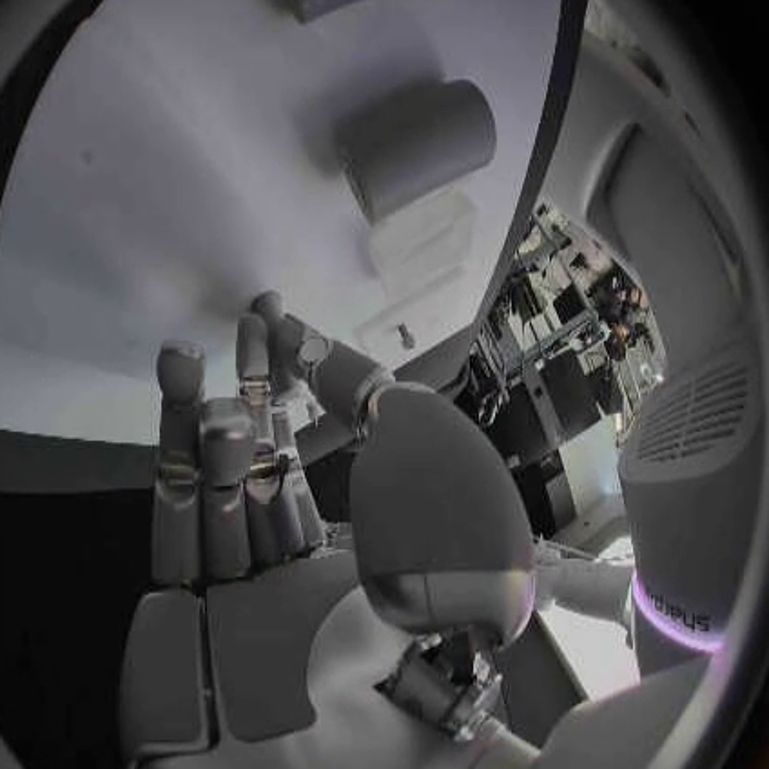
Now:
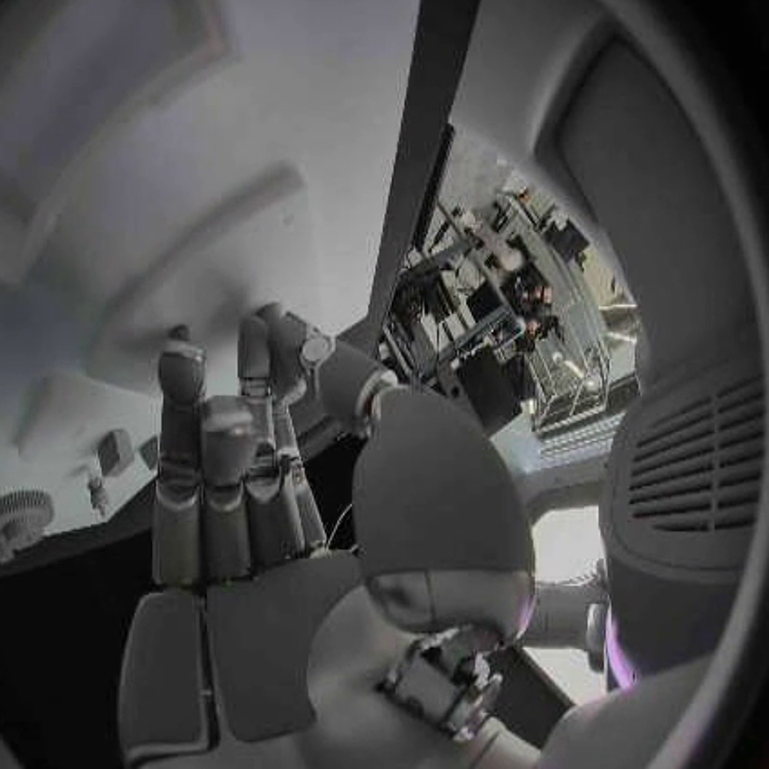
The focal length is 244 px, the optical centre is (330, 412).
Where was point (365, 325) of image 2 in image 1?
[470, 327]
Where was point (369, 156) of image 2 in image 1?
[489, 251]
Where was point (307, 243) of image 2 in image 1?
[458, 287]
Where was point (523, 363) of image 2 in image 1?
[611, 373]
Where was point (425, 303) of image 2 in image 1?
[512, 303]
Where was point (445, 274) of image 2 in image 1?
[531, 276]
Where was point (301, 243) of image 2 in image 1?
[456, 287]
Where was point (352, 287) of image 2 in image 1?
[470, 304]
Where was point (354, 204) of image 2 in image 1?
[480, 269]
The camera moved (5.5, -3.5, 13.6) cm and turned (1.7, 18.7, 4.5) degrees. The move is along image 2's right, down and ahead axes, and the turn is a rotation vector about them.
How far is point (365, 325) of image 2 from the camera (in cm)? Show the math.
In image 1: (470, 327)
Lens distortion: too large to triangulate
Depth by eye ≈ 25.7 cm
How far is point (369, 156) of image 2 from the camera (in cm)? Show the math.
In image 1: (489, 251)
Lens distortion: too large to triangulate
Depth by eye ≈ 8.1 cm
